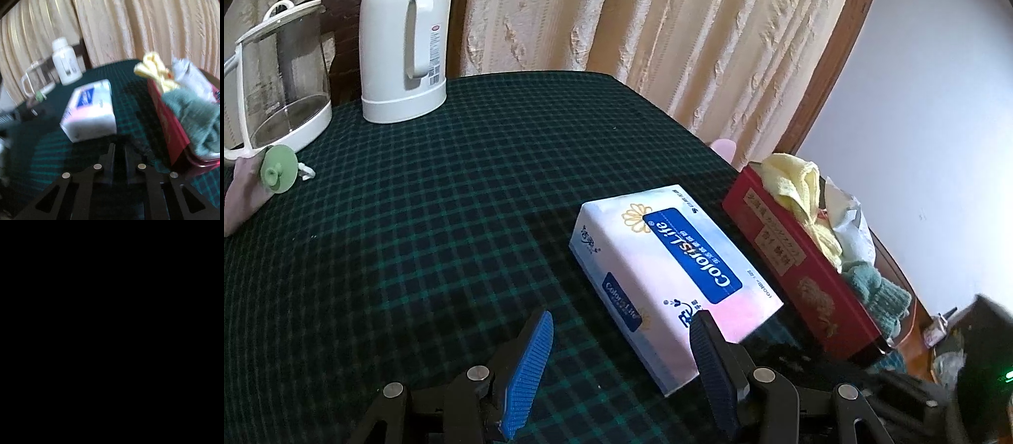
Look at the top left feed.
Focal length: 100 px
Measured from the camera, the red box seen at (x=169, y=125) is four inches away.
Measured from the camera, the pack seen at (x=89, y=108) is six inches away.
Measured from the camera, the spot at pixel (x=196, y=99) is three inches away.
Measured from the camera, the spot at pixel (x=40, y=174) is five inches away.
Measured from the camera, the spot at pixel (x=90, y=134) is seven inches away.
